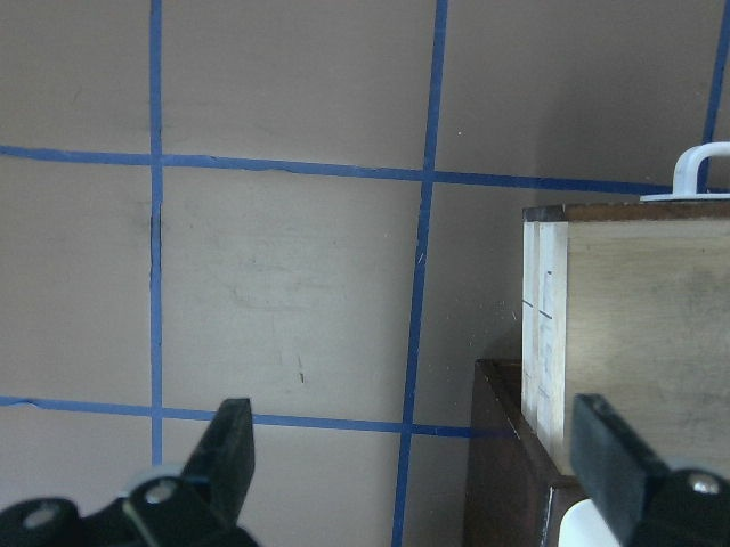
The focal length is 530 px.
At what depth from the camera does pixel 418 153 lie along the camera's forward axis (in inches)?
18.14

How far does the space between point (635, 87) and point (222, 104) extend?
351 millimetres

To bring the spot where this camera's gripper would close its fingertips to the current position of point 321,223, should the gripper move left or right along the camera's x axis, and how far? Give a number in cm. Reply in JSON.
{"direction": "left", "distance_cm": 5.8}

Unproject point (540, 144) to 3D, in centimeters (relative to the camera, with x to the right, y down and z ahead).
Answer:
(14.3, -11.0, 45.9)

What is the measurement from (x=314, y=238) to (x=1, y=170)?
280mm

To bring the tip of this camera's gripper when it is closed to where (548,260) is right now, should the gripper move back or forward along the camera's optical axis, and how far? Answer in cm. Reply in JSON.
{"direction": "forward", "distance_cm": 16.4}

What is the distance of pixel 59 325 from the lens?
48.8cm

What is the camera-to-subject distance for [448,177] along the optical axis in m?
0.464

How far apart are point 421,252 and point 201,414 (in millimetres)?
256

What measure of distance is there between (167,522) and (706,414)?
385 mm

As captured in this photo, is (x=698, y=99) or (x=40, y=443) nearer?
(x=698, y=99)

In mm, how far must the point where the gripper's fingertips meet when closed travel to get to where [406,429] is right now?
360

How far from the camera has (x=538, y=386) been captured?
1.128 feet

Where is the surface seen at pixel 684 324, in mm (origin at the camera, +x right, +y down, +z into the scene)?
(210, 35, 359)

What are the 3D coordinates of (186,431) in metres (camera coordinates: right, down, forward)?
(-0.177, 0.151, 0.504)

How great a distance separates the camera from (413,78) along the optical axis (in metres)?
0.451

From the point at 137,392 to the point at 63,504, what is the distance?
0.441m

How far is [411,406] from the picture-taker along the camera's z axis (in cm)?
49.8

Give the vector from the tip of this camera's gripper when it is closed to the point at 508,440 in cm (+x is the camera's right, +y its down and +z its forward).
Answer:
(8.1, 7.8, 21.0)

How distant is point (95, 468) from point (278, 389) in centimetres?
19.7

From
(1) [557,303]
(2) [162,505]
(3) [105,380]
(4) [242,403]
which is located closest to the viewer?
(2) [162,505]

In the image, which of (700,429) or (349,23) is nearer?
(700,429)

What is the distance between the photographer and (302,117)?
17.97 inches

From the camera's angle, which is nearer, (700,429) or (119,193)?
(700,429)

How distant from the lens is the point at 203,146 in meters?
0.461

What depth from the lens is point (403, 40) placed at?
446mm

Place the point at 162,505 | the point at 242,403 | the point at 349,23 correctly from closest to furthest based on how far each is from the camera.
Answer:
the point at 162,505 → the point at 242,403 → the point at 349,23
